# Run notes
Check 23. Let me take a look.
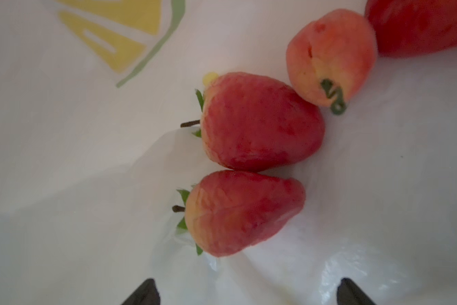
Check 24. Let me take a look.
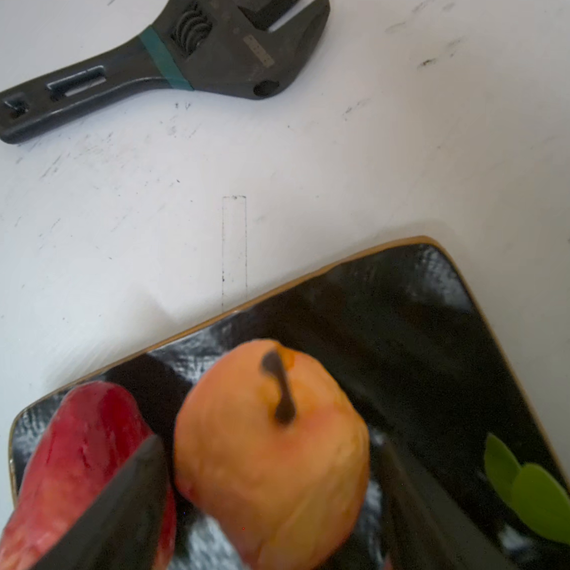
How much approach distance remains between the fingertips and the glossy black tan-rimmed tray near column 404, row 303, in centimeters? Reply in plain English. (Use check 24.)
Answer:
The glossy black tan-rimmed tray near column 404, row 303 is 5 centimetres ahead.
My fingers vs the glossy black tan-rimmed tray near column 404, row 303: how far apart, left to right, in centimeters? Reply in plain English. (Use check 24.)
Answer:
Probably 5 centimetres to the right.
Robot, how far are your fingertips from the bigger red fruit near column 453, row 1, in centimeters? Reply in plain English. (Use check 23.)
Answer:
approx 12 centimetres
